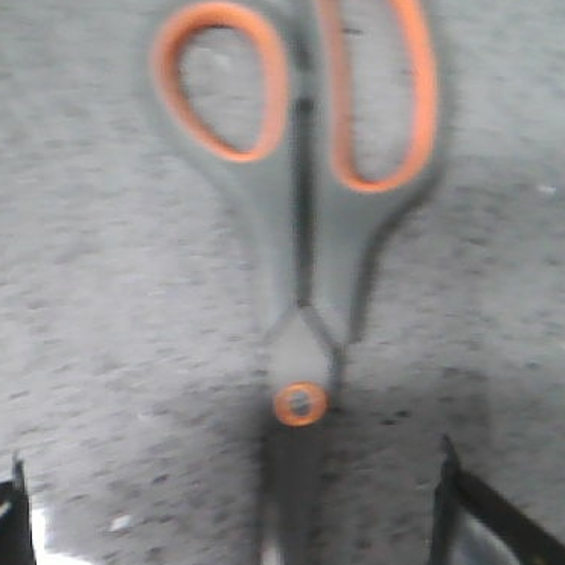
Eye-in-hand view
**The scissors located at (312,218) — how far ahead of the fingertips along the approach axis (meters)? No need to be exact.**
0.09 m

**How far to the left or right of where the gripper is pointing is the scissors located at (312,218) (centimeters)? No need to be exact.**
Right 2 cm

